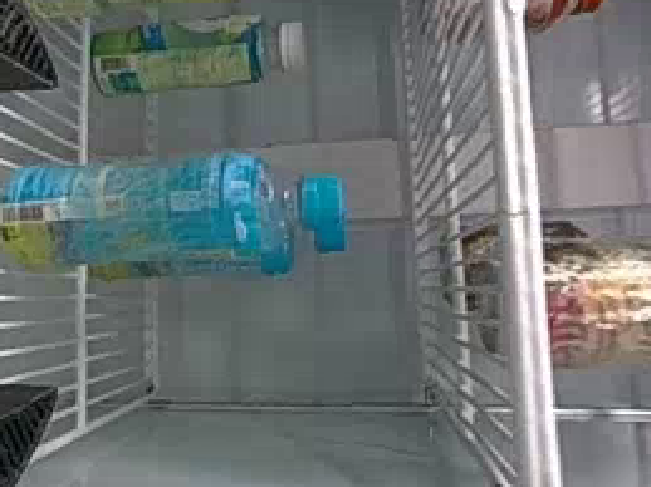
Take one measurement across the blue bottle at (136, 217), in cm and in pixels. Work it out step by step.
Actual span ≈ 20.0 cm
Edge pixels: (0, 221), (342, 211)
Apparent span = √((342 - 0)² + (221 - 211)²) = 342 px
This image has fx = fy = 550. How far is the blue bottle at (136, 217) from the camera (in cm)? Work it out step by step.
Distance = focal length · actual span / apparent span = 550 · 20.0 / 342 = 32.2 cm
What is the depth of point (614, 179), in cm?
52.8
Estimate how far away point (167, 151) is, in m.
0.626
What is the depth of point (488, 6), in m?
0.229
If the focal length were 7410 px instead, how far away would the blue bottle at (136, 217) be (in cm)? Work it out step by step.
Distance = focal length · actual span / apparent span = 7410 · 20.0 / 342 = 433.3 cm
